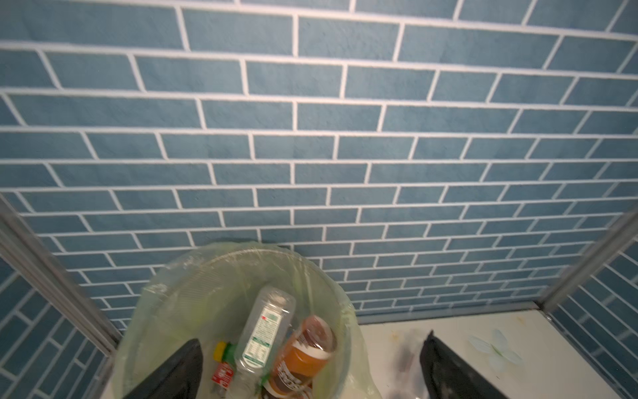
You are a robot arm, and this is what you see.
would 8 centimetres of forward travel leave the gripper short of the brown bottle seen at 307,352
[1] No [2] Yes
[2] Yes
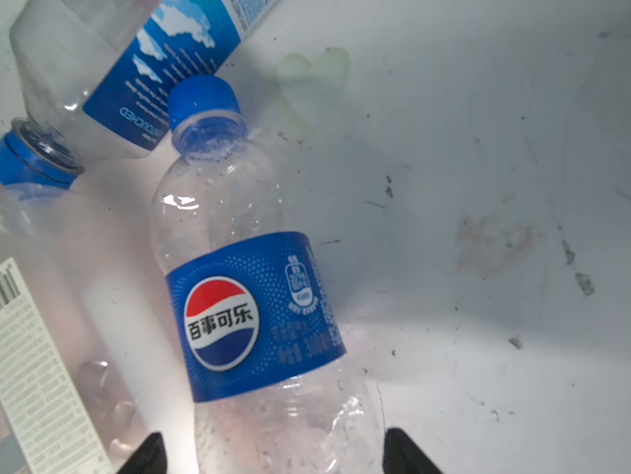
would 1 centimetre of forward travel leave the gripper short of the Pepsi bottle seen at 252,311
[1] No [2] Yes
[2] Yes
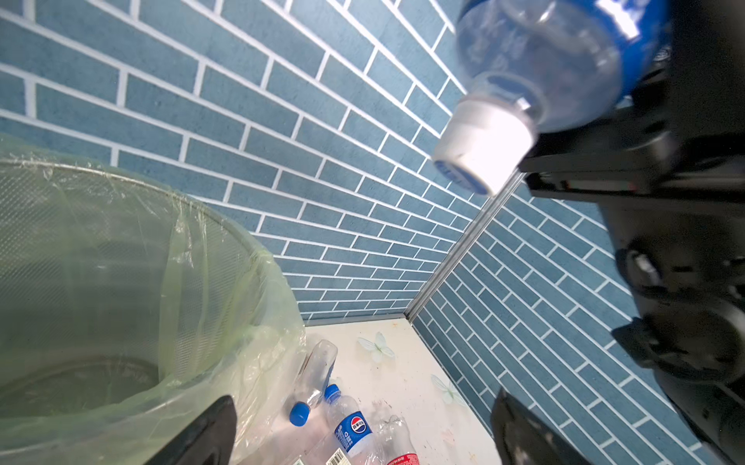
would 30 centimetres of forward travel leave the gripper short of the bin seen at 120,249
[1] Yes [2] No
[2] No
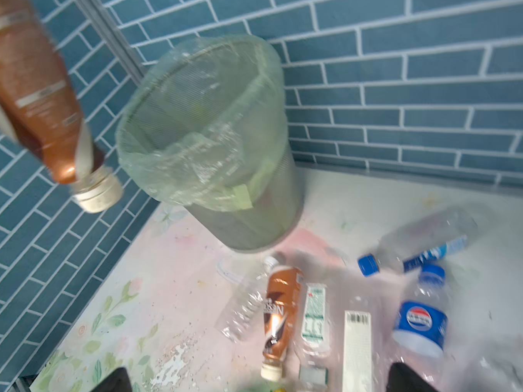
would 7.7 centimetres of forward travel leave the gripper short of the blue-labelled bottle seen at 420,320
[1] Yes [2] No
[1] Yes
